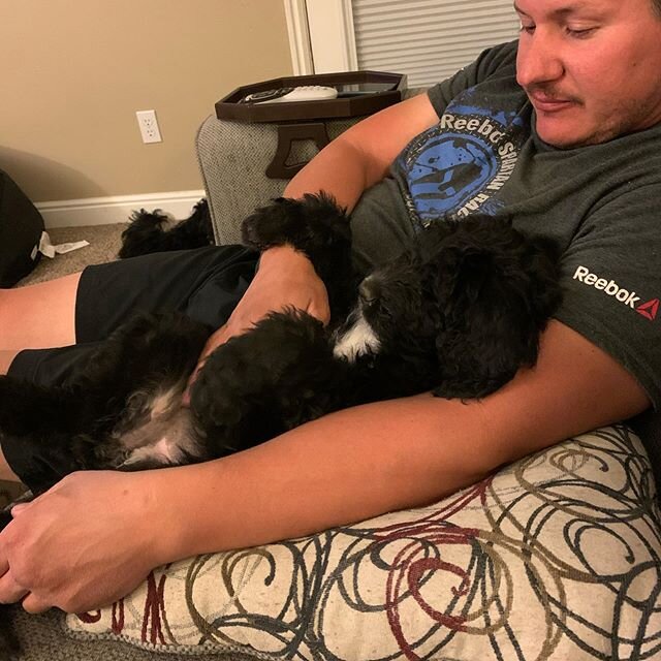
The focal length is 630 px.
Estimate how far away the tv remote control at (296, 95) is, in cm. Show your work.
Edges: (243, 98), (338, 91)
Physical size parallel to the image plane ≈ 28.0 cm
Size in the image = √((338 - 243)² + (98 - 91)²) = 95 px
Depth = focal length · physical size / size in the image = 630 · 28.0 / 95 = 185.7 cm
